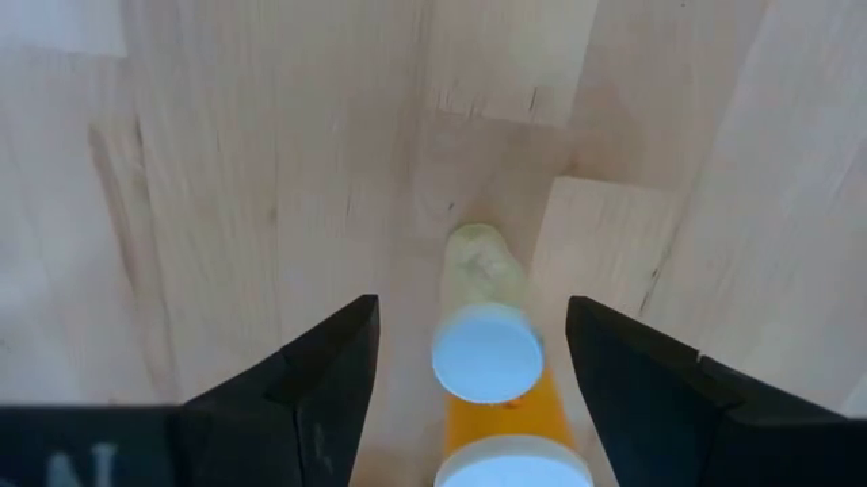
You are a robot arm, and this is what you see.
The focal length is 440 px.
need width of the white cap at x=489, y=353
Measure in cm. 2.6cm
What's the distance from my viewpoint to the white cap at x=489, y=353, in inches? 4.0in
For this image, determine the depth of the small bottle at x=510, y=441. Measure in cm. 11.4cm
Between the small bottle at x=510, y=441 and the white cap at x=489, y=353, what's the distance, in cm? 3.0cm
